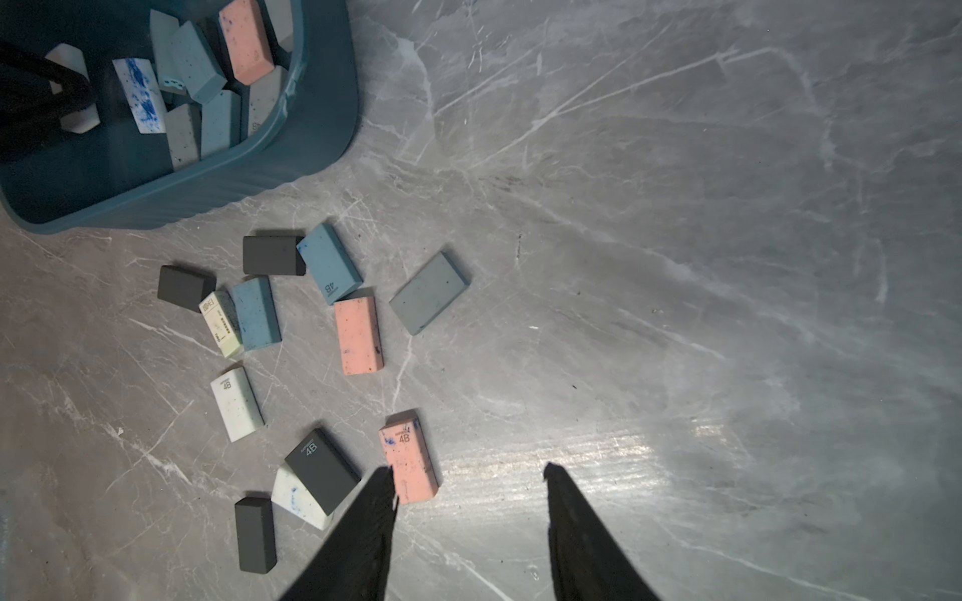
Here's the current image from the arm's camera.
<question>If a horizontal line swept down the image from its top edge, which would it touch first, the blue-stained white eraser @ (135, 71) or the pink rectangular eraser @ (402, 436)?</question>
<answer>The blue-stained white eraser</answer>
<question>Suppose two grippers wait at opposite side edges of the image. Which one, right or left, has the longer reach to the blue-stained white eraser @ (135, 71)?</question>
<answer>Right</answer>
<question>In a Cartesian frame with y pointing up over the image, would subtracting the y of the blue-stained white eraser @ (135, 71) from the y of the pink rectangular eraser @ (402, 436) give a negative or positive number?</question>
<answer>Negative</answer>
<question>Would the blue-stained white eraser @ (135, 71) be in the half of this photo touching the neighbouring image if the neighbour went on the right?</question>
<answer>No</answer>
